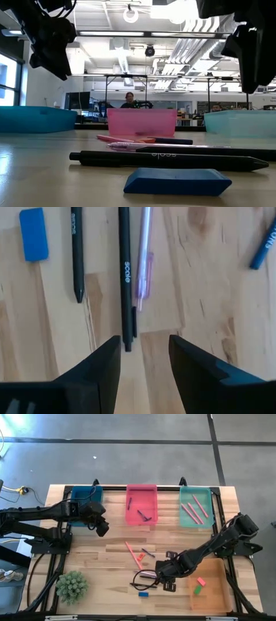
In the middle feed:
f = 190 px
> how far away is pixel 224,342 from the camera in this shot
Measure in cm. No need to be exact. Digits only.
18
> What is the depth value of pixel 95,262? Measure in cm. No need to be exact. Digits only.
18
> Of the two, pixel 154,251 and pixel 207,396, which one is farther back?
pixel 154,251
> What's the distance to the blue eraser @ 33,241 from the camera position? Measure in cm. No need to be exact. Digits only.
17
